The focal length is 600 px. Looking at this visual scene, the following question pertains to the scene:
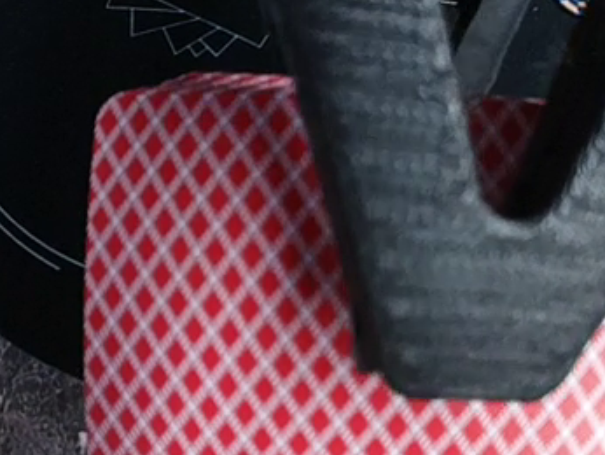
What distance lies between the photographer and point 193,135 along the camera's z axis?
0.203 feet

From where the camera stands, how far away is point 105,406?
64 millimetres

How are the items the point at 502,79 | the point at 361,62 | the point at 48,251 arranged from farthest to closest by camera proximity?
the point at 48,251
the point at 502,79
the point at 361,62

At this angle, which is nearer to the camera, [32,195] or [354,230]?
[354,230]

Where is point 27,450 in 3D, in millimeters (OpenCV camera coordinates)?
(-139, 110, 264)

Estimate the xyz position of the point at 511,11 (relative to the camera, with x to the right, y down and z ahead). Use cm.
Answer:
(4.3, -4.5, 11.4)

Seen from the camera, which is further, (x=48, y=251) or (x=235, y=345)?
(x=48, y=251)

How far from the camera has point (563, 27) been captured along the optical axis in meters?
0.249

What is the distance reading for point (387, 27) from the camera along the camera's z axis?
0.037 metres

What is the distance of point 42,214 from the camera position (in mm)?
278

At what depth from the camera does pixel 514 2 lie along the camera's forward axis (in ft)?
0.373

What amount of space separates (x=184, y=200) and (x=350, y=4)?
0.032 m

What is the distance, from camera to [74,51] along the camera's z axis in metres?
0.290

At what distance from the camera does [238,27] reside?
27.5 cm

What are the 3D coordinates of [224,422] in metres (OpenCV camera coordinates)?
(-0.008, 0.020, 0.060)

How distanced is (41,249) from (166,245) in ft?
0.794

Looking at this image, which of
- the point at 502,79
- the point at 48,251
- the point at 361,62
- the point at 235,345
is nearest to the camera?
the point at 361,62

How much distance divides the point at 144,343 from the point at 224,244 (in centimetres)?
1.4

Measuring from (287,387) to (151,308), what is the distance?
17mm

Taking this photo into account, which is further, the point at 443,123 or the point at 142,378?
the point at 142,378

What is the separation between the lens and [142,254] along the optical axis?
0.063 metres

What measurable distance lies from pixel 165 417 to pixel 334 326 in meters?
0.021
